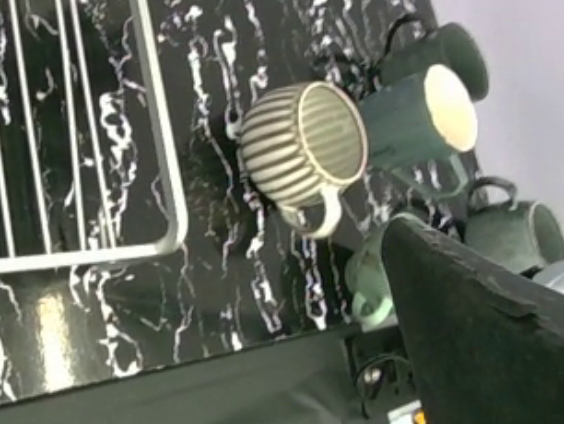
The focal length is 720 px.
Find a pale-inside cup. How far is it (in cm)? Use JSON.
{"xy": [448, 98], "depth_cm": 66.6}
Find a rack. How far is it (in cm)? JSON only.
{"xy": [70, 227], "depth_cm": 48.9}
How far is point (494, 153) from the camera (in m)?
0.946
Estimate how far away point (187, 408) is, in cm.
50.3
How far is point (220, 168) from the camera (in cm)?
60.1
